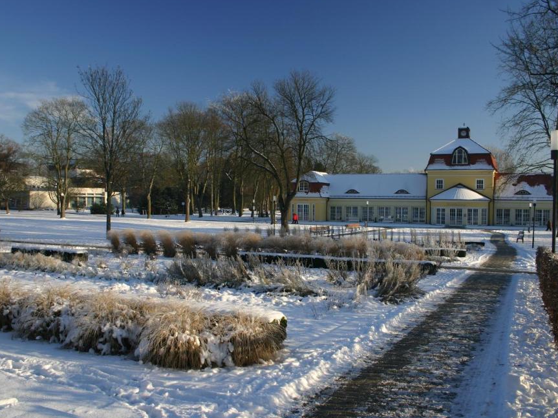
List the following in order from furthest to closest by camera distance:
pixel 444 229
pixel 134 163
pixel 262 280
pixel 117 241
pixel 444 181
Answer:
1. pixel 444 181
2. pixel 444 229
3. pixel 134 163
4. pixel 117 241
5. pixel 262 280

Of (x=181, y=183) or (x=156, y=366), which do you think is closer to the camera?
(x=156, y=366)

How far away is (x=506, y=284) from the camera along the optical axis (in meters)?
12.2

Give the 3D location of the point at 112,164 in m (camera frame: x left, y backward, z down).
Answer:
(9.68, -26.75, -2.60)

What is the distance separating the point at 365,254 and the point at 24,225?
2816cm

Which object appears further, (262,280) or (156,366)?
(262,280)

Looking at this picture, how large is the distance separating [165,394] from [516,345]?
489cm

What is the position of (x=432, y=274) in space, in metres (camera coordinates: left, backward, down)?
(-4.60, -13.58, 1.97)

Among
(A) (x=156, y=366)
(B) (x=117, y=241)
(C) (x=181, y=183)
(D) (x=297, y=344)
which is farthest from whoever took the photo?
(C) (x=181, y=183)

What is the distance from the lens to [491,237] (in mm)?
31758

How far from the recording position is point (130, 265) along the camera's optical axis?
13220 mm

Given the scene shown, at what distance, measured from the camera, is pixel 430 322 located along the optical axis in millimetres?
8006

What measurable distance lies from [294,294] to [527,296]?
211 inches

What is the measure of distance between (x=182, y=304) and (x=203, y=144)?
42876mm

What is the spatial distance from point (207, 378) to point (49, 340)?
8.53 feet

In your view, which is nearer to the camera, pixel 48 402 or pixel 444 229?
pixel 48 402

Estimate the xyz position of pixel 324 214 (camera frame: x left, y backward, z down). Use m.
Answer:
(-5.57, -55.21, 0.70)

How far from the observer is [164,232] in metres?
17.5

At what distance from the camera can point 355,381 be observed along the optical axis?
5.17 metres

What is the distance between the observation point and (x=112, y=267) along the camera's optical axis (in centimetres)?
1361

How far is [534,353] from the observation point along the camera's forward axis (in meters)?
6.05

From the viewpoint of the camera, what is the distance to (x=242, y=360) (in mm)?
5549

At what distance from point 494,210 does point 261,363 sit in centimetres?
4881
